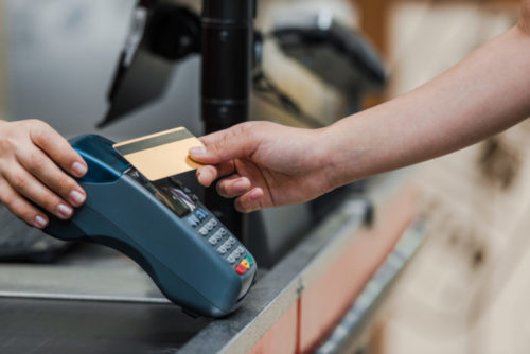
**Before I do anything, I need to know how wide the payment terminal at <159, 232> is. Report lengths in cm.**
7.6

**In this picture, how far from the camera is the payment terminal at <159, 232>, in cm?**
104.4

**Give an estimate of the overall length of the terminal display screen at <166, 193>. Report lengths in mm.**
67

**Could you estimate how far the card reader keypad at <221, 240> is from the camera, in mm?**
1070

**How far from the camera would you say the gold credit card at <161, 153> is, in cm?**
107.6

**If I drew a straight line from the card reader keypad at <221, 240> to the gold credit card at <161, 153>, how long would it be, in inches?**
3.7

